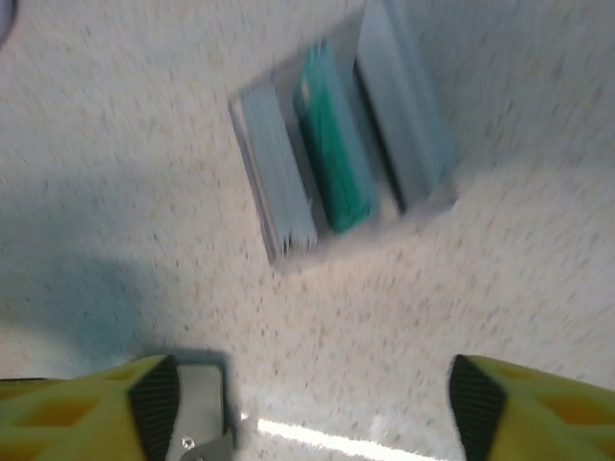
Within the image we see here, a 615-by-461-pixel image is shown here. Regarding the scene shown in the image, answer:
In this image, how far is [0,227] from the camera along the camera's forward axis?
1.170 feet

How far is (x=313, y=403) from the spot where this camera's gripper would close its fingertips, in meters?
0.164

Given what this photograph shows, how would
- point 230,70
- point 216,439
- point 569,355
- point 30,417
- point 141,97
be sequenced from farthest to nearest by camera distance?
point 141,97 → point 230,70 → point 216,439 → point 569,355 → point 30,417

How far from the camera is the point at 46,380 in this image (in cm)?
27.2

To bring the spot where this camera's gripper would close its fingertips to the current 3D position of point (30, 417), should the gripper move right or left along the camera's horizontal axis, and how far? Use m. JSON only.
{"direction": "left", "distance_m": 0.050}

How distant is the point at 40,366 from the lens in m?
0.328

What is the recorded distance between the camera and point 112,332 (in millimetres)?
301

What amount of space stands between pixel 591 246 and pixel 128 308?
12.29 inches

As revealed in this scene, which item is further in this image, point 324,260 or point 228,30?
point 228,30

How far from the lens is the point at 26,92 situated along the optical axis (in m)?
0.354

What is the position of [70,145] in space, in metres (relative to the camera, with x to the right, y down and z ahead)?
(-0.210, -0.079, 0.329)

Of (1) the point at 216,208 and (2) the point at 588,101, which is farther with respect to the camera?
(1) the point at 216,208

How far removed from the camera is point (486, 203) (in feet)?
0.691

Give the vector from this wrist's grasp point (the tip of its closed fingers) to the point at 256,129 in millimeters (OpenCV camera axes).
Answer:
(-29, -89, 103)

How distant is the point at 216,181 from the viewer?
10.78 inches

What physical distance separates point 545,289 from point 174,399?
19.2 centimetres

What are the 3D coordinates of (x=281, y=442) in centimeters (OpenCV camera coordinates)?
(-1.8, 13.7, 24.6)

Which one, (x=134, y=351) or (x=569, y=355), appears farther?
(x=134, y=351)

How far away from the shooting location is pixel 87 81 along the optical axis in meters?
0.326

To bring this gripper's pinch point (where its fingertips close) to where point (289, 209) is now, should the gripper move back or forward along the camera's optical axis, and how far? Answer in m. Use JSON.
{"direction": "forward", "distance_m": 0.095}

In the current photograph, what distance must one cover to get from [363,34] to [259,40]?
0.124 metres

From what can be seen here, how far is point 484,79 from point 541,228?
0.090m

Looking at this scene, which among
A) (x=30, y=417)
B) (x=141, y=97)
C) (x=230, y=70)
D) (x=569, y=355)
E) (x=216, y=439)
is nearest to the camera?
(x=30, y=417)

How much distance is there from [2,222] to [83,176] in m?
0.111

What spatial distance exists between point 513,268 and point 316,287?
4.52 inches

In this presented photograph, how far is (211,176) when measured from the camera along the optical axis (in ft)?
0.904

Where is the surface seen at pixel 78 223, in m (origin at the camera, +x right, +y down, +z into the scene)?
(-0.198, -0.010, 0.321)
